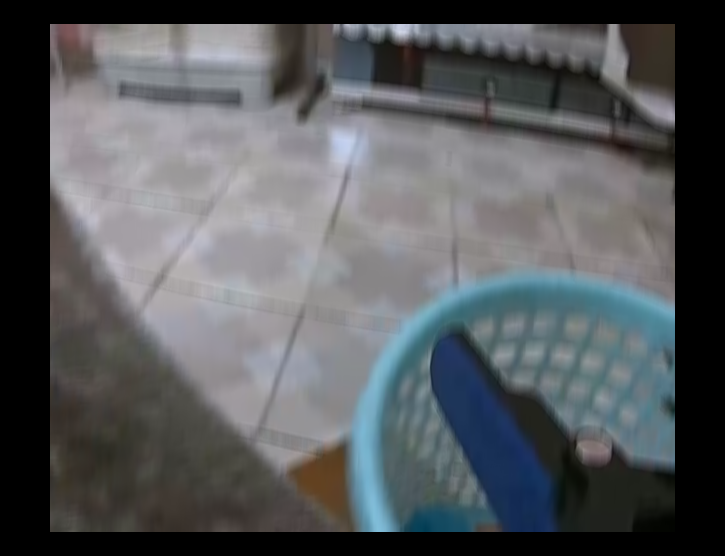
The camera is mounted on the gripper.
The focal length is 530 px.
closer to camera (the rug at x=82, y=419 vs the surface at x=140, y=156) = The rug at x=82, y=419.
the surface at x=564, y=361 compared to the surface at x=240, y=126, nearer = The surface at x=564, y=361.
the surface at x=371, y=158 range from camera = 1.58 m.
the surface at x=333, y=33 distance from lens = 1.76 m.
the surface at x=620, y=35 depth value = 1.39 m.
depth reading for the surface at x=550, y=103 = 1.82 m.
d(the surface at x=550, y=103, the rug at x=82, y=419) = 1.94 m.
